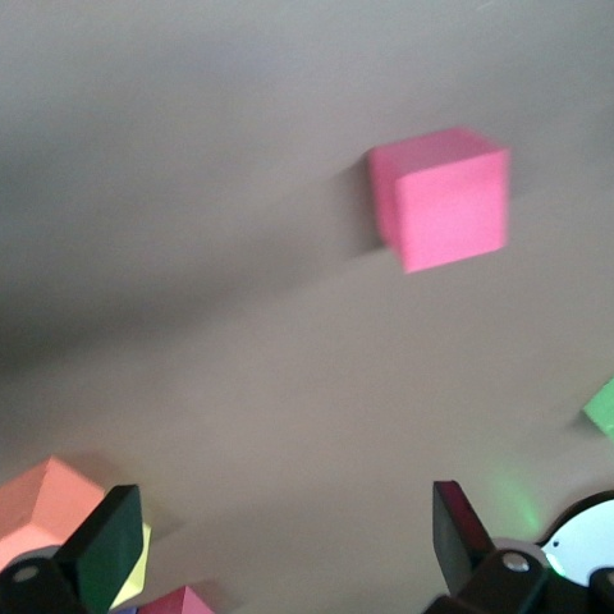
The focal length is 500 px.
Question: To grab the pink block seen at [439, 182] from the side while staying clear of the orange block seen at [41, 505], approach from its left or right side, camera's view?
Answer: right

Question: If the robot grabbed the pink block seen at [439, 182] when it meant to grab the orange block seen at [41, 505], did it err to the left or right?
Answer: right

